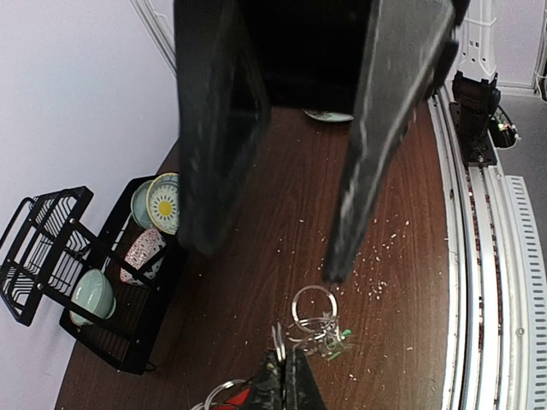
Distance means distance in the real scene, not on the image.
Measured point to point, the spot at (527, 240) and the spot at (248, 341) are 463 millimeters apart.
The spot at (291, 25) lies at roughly 80 millimeters from the camera.
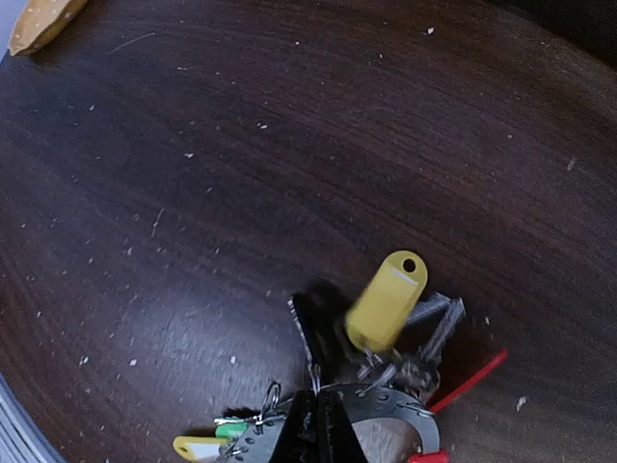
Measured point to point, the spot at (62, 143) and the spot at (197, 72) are 142 millimeters apart.
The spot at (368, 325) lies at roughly 133 millimeters from the camera.
